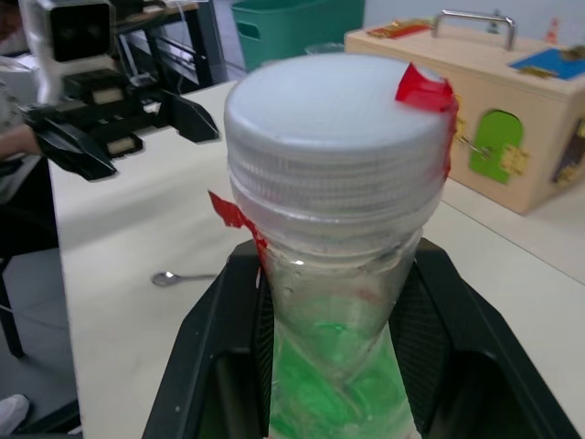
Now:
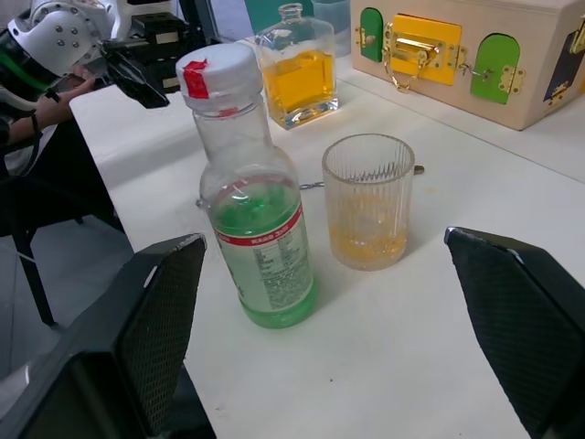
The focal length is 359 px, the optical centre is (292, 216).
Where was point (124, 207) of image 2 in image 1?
[76, 276]
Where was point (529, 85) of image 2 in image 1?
[533, 169]
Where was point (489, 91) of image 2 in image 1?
[489, 169]
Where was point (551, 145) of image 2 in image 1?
[557, 236]
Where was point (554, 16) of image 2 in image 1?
[562, 102]
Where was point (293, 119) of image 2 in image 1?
hidden
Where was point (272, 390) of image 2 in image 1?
out of view
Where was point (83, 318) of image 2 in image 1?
on the gripper
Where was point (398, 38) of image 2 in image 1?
hidden
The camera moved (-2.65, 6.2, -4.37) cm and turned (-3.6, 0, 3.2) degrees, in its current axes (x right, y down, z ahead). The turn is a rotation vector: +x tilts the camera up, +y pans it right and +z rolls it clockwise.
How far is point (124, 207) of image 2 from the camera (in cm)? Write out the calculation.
Same point in image 1: (76, 276)
Lens distortion: small
Corrected for the turn = (76, 276) rotated by (3.6, 0, -3.2) degrees = (81, 265)
Disparity in y = 265 - 207 = 58 px
Pixels from centre = 265 - 216 = 49 px
Depth = (focal length · move down - pixels from centre · move ahead) / disparity = (359 · 6.2 - 49 · (-4.37)) / 58 = (2225.8 - (-214.13)) / 58 = 2439.93 / 58 = 42.1 cm
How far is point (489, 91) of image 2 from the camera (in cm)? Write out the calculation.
Same point in image 1: (489, 169)
Lens distortion: small
Corrected for the turn = (489, 169) rotated by (3.6, 0, -3.2) degrees = (488, 135)
Disparity in y = 135 - 91 = 44 px
Pixels from centre = 135 - 216 = -81 px
Depth = (focal length · move down - pixels from centre · move ahead) / disparity = (359 · 6.2 - (-81) · (-4.37)) / 44 = (2225.8 - 353.97) / 44 = 1871.83 / 44 = 42.5 cm
